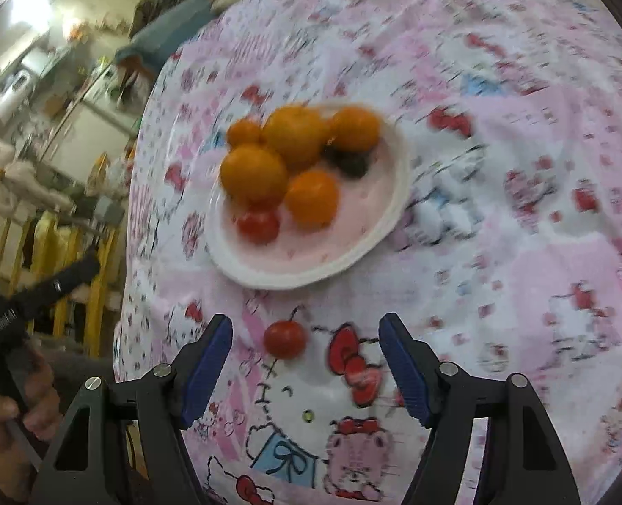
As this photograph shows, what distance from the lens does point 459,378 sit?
67mm

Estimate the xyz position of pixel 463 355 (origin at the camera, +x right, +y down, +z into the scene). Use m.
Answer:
(0.092, 0.061, 0.128)

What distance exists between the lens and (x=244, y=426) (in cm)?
16.9

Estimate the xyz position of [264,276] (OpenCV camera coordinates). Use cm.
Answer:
(-3.5, 1.8, 19.1)

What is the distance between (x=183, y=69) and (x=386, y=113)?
0.427 m

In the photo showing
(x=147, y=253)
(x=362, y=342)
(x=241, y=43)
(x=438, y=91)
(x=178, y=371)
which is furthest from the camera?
(x=241, y=43)

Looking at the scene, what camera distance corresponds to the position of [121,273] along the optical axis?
129.2 centimetres

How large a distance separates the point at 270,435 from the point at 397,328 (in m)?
0.138

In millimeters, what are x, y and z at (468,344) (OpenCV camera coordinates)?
(95, 56, 129)

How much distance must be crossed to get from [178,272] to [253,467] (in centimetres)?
20.9

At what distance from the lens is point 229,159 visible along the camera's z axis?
0.211 m

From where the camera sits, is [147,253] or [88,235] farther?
[88,235]

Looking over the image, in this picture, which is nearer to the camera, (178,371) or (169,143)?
(178,371)

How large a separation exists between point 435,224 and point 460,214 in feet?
0.069

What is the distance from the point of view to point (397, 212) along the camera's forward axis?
16.3 centimetres

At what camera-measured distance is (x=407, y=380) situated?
3.14 inches

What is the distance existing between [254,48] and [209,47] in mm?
110

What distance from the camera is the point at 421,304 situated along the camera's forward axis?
15.5 centimetres

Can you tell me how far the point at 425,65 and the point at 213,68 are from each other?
1.250 ft

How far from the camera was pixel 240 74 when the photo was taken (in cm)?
36.3

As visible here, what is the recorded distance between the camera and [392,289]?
0.552ft

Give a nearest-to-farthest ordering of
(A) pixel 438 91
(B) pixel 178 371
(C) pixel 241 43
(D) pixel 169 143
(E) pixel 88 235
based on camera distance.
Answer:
1. (B) pixel 178 371
2. (A) pixel 438 91
3. (D) pixel 169 143
4. (C) pixel 241 43
5. (E) pixel 88 235

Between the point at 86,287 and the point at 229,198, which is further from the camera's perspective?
the point at 86,287
